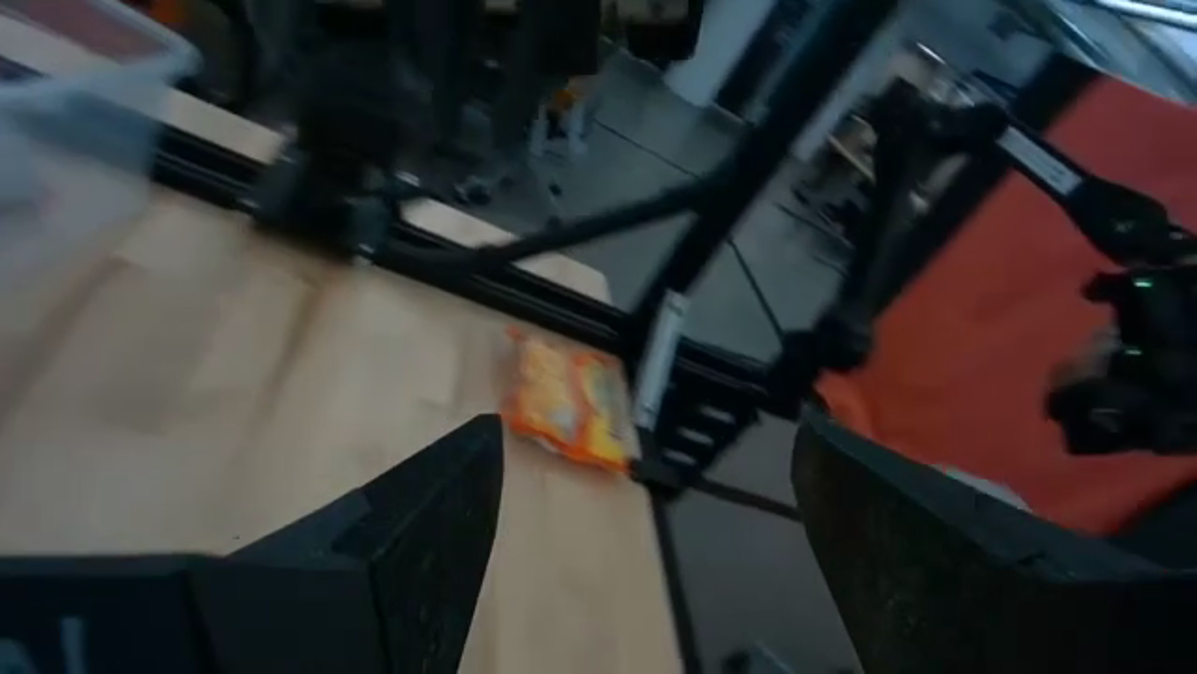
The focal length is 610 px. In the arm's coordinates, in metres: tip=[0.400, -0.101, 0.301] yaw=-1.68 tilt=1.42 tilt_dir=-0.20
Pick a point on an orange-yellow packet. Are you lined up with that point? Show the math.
Orange-yellow packet: at (563, 409)
Spot straight below the gripper: below the picture
Error right in the picture ≈ 0.088 m
Error up in the picture ≈ 0.365 m
Picture right, in the arm's axes = (cos(yaw), sin(yaw)) = (cos(-1.68), sin(-1.68)) = (-0.109, -0.994)
Picture up, in the arm's axes = (-sin(yaw), cos(yaw)) = (0.994, -0.109)
Move = error right * picture right + error up * picture up = 0.088 * (-0.109, -0.994) + 0.365 * (0.994, -0.109) = (0.353, -0.127) m
Goal = tip + move = (0.400, -0.101) + (0.353, -0.127) = (0.753, -0.228) m
Length of the move = sqrt(0.353^2 + (-0.127)^2) = 0.375 m
Lined up (within 0.02 m)? 0.375 >= 0.02, so no
